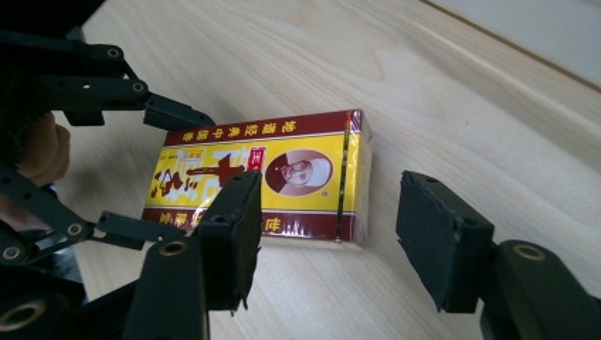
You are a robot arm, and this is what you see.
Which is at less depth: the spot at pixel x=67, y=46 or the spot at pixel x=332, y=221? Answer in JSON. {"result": "spot at pixel x=332, y=221"}
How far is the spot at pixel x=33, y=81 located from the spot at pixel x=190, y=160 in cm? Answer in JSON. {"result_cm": 8.2}
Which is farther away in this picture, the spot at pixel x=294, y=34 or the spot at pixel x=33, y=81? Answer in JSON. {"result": "spot at pixel x=294, y=34"}
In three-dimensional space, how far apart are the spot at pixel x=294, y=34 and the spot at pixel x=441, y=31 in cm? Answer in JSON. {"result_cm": 9.7}
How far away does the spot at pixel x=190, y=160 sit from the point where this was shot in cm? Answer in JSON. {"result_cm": 16.6}
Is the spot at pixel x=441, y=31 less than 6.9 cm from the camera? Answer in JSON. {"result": false}
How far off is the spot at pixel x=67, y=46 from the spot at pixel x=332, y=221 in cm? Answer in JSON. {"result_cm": 15.6}
